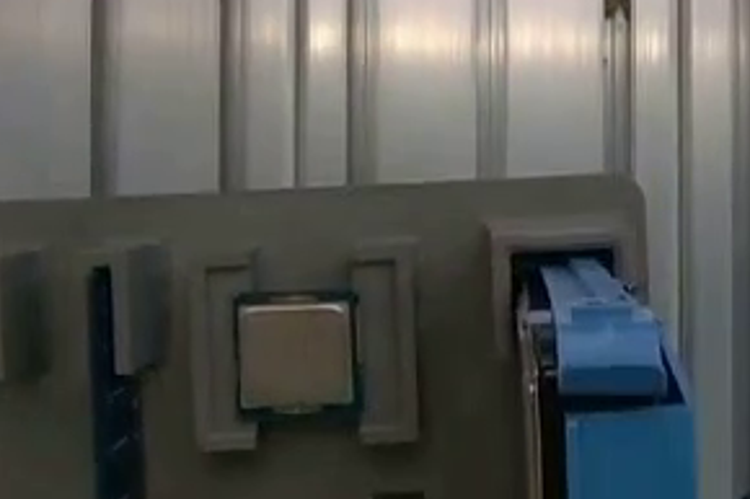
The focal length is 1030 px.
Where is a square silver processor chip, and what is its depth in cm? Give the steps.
Location: (296, 339)
Edge pixels: (293, 295), (298, 411)
Size in pixels = √((298 − 293)² + (411 − 295)²) = 116 px
Real size ≈ 3.4 cm
Distance from the camera = focal length × real size / size in pixels = 1030 × 3.4 / 116 = 30.2 cm
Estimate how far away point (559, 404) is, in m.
0.161
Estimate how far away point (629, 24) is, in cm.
32.6
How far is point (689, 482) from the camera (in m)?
0.160
